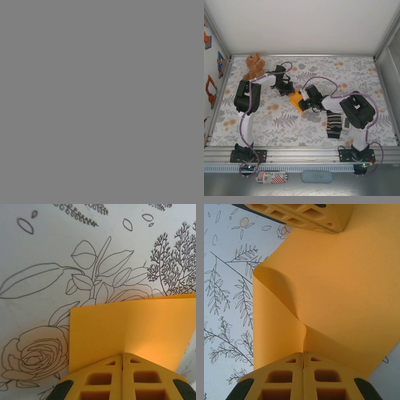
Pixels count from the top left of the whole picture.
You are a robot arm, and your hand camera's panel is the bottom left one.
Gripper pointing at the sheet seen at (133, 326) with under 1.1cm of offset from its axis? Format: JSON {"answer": false}
